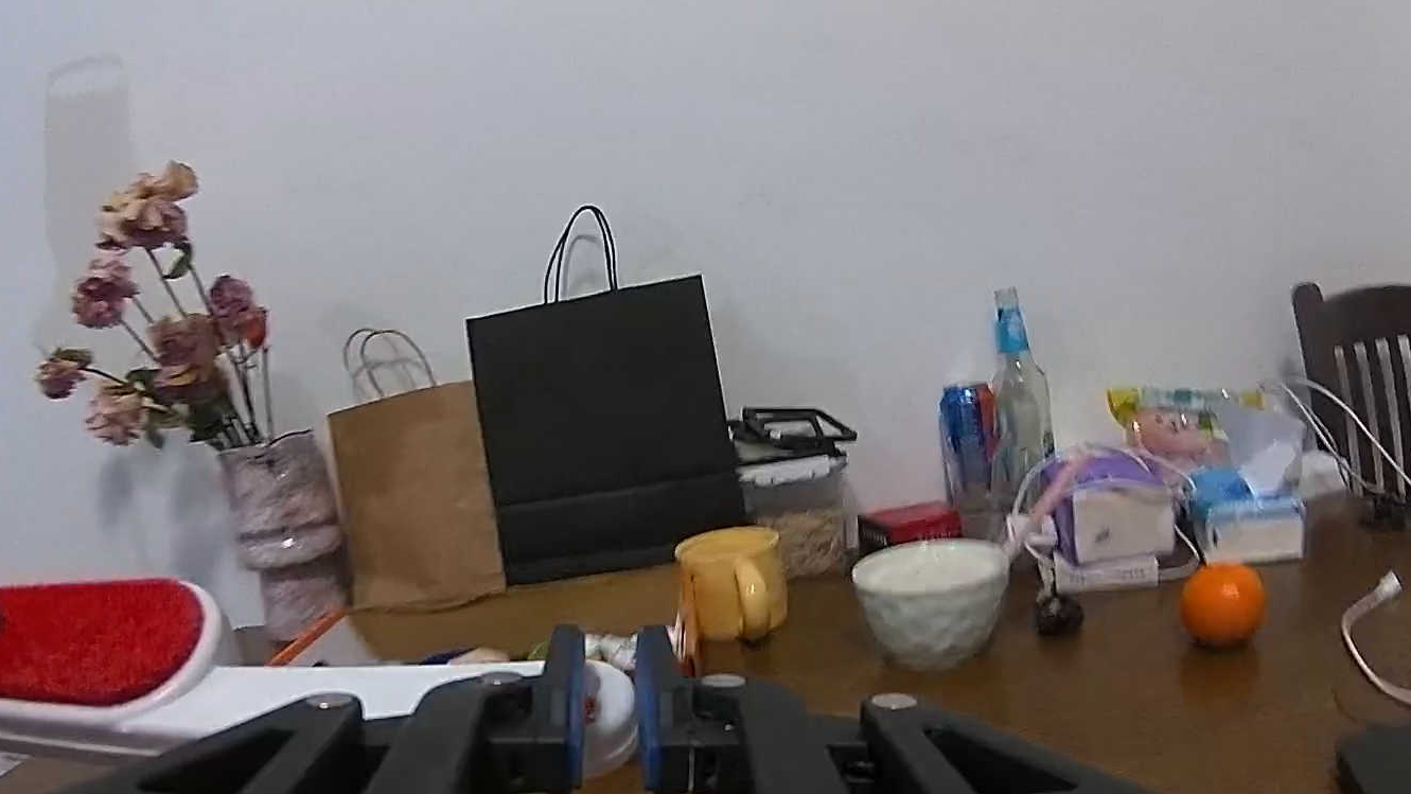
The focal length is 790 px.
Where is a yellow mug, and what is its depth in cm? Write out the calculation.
Pixel: (729, 570)
Edge pixels: (682, 591), (785, 578)
Apparent size = √((785 - 682)² + (591 - 578)²) = 104 px
Real size ≈ 9.1 cm
Depth = focal length × real size / apparent size = 790 × 9.1 / 104 = 69.1 cm
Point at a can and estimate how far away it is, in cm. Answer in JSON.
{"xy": [965, 407], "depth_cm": 79.9}
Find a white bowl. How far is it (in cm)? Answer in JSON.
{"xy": [935, 594], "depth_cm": 49.5}
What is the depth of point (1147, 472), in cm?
58.9
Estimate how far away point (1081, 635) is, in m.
0.504
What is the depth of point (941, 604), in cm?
49.6
